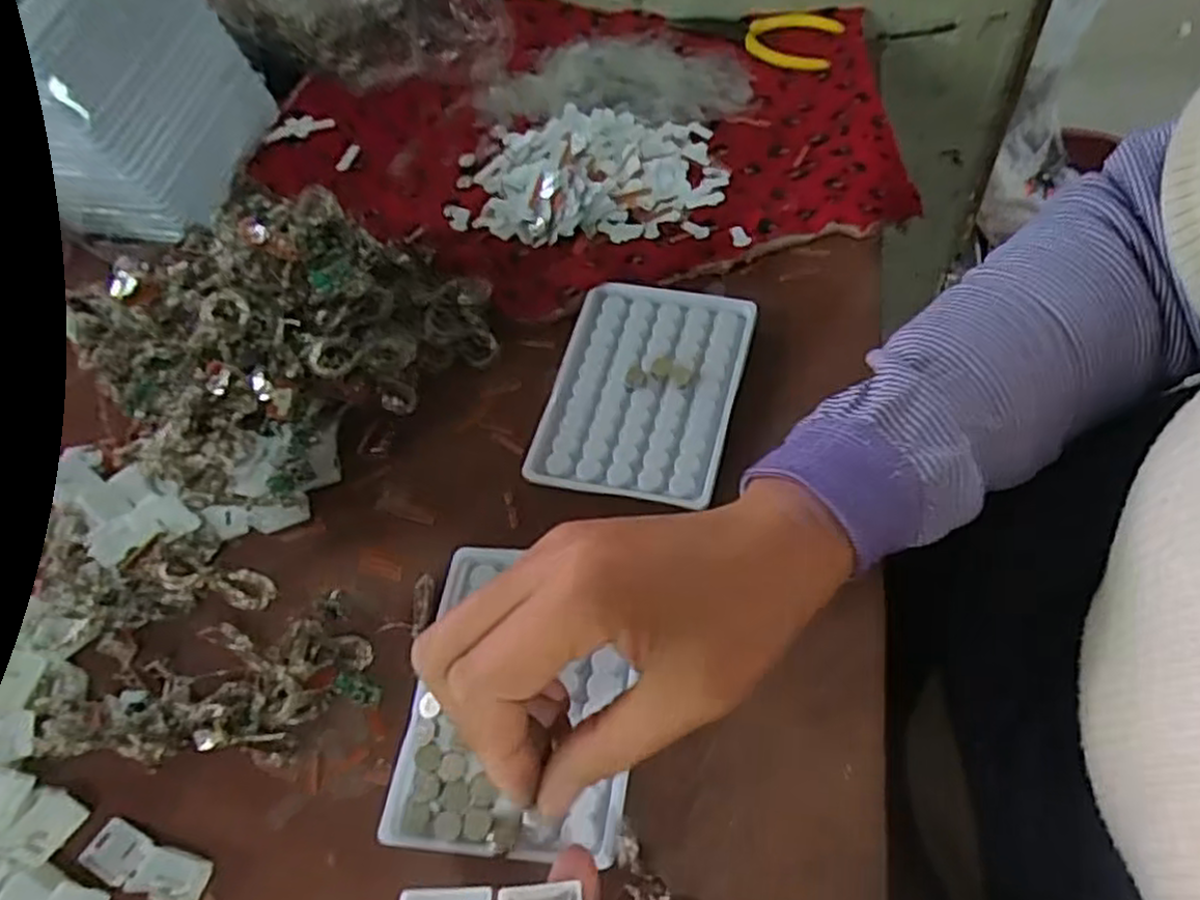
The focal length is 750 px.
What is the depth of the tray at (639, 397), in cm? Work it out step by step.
Edge pixels: (666, 289), (612, 497)
True span parallel to the image plane ≈ 11.2 cm
Span in the image = √((666 − 612)² + (497 − 289)²) = 215 px
Distance from the camera = focal length × true span ÷ span in the image = 750 × 11.2 ÷ 215 = 39.1 cm
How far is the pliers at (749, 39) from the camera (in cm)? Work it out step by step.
Edge pixels: (670, 26), (848, 26)
True span parallel to the image plane ≈ 12.5 cm
Span in the image = 848 − 670 = 178 px
Distance from the camera = focal length × true span ÷ span in the image = 750 × 12.5 ÷ 178 = 52.7 cm
